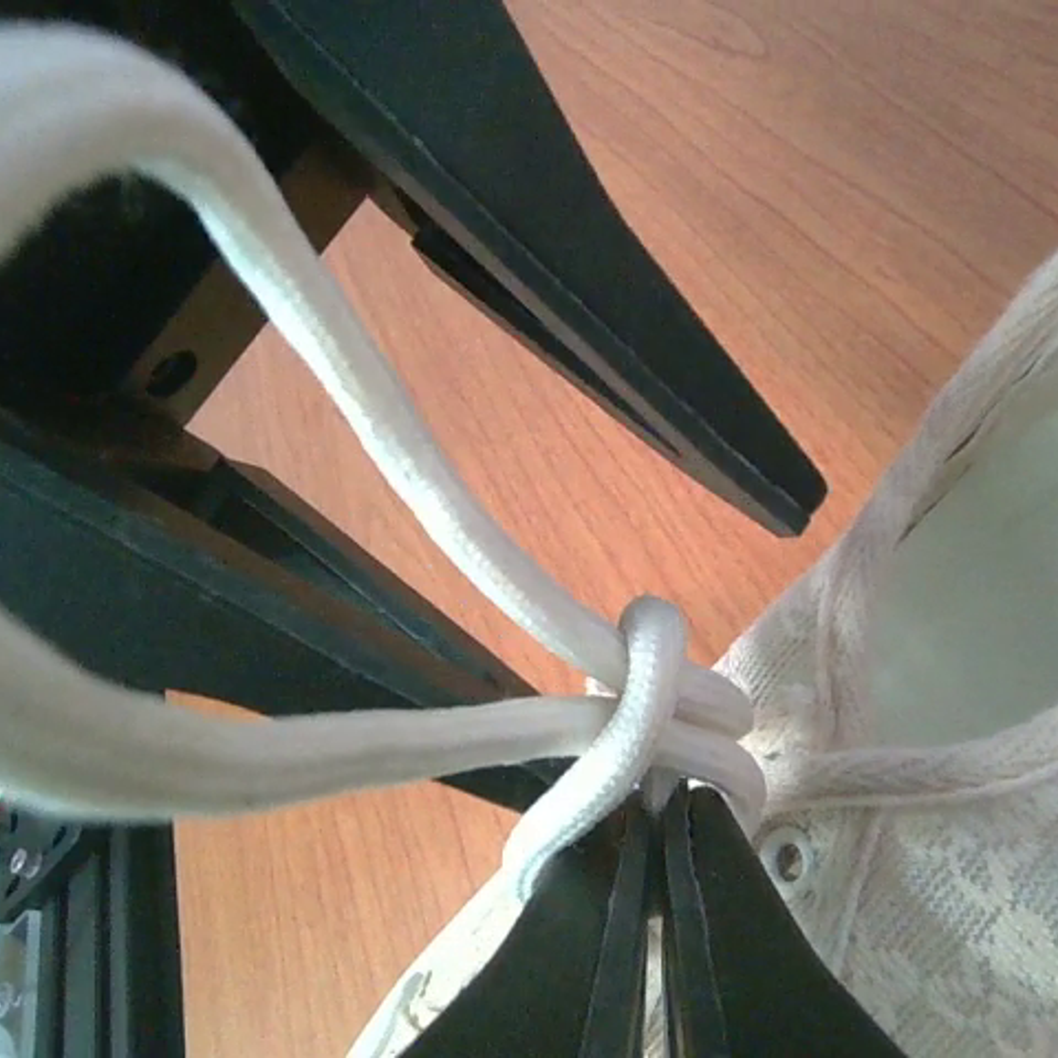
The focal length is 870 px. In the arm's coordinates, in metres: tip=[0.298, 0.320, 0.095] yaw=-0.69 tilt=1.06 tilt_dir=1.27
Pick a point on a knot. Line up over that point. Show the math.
Knot: at (640, 739)
Spot straight below the gripper: (654, 833)
Error right in the image: about 0.012 m
Error up in the image: about 0.005 m
Image right, in the arm's axes = (cos(yaw), sin(yaw)) = (cos(-0.69), sin(-0.69)) = (0.771, -0.637)
Image up, in the arm's axes = (-sin(yaw), cos(yaw)) = (0.637, 0.771)
Move = error right * image right + error up * image up = 0.012 * (0.771, -0.637) + 0.005 * (0.637, 0.771) = (0.012, -0.004) m
New position = tip + move = (0.298, 0.320) + (0.012, -0.004) = (0.310, 0.316) m
Length of the move = sqrt(0.012^2 + (-0.004)^2) = 0.013 m
Lined up already (within 0.02 m)? 0.013 < 0.02, so yes
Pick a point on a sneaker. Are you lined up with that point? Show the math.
Sneaker: at (1048, 739)
Spot straight below the gripper: (654, 833)
Error right in the image: about 0.039 m
Error up in the image: about 0.009 m
Image right, in the arm's axes = (cos(yaw), sin(yaw)) = (cos(-0.69), sin(-0.69)) = (0.771, -0.637)
Image up, in the arm's axes = (-sin(yaw), cos(yaw)) = (0.637, 0.771)
Move = error right * image right + error up * image up = 0.039 * (0.771, -0.637) + 0.009 * (0.637, 0.771) = (0.036, -0.018) m
New position = tip + move = (0.298, 0.320) + (0.036, -0.018) = (0.334, 0.302) m
Length of the move = sqrt(0.036^2 + (-0.018)^2) = 0.040 m
Lined up (within 0.02 m)? 0.040 >= 0.02, so no
